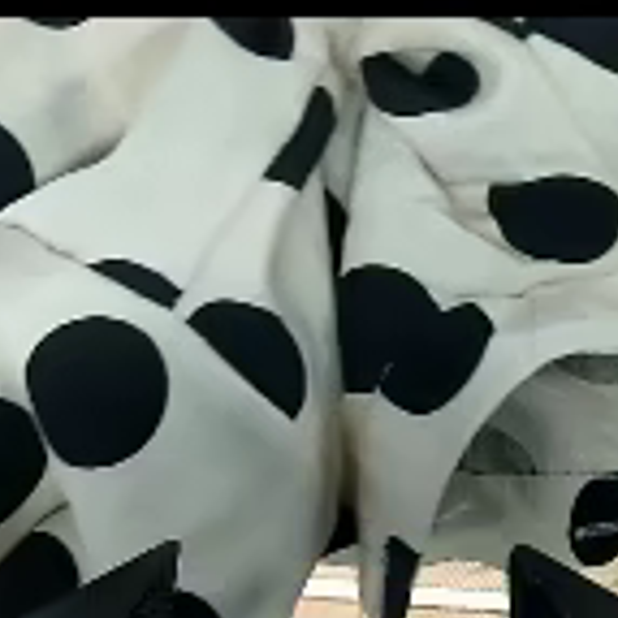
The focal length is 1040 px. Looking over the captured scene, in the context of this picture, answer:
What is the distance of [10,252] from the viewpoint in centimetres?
20.8

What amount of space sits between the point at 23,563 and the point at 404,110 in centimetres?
12.3

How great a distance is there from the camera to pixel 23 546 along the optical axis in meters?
0.214

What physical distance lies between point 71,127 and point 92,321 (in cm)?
5.2

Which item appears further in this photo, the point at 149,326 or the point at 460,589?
the point at 460,589

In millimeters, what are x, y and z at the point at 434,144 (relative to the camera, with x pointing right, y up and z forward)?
(26, 34, 220)

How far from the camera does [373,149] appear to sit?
0.221m

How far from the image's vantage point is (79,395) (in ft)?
0.635

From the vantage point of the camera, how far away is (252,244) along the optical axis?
0.661 feet

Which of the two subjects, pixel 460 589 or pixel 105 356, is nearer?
pixel 105 356

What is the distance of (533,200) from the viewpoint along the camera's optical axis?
224mm

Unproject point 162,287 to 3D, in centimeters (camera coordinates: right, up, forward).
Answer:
(-2.8, 0.4, 19.9)

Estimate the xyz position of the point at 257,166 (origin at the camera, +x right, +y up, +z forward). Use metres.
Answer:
(-0.010, 0.028, 0.207)

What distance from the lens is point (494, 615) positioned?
270 mm

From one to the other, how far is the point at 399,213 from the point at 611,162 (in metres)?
0.051

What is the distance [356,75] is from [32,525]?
116 mm

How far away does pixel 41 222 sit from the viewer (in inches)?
8.14

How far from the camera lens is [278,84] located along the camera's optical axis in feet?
0.697

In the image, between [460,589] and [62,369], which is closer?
[62,369]

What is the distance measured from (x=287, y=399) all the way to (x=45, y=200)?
0.062 meters
